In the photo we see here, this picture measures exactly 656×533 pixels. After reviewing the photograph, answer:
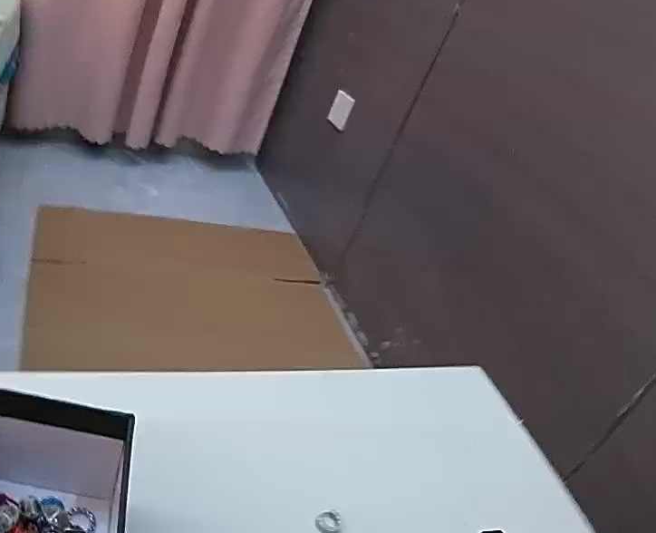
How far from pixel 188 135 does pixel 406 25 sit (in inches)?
30.06

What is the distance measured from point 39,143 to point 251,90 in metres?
0.65

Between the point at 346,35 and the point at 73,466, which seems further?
the point at 346,35

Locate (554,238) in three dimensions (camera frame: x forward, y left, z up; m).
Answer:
(0.794, -0.338, 0.053)

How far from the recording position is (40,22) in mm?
1260

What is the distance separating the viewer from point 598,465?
65.6cm

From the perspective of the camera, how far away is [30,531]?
0.537 ft

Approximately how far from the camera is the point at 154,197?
1425mm

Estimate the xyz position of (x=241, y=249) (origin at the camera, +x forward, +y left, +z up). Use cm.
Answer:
(134.7, 20.8, 4.3)

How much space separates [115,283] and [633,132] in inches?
37.65

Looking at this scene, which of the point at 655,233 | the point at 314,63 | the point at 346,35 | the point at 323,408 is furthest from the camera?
the point at 314,63

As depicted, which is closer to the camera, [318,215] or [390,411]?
[390,411]

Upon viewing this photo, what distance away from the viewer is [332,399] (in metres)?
0.34

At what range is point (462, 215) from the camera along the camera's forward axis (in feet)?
3.20

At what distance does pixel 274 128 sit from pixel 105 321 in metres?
0.97

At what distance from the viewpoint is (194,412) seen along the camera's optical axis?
28.4 centimetres

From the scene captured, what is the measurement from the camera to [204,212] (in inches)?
56.97

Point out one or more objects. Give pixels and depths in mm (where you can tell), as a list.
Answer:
- dark wall (592, 119): 753 mm
- black box (113, 433): 194 mm
- small silver ring (329, 521)
- white table (366, 418): 331 mm
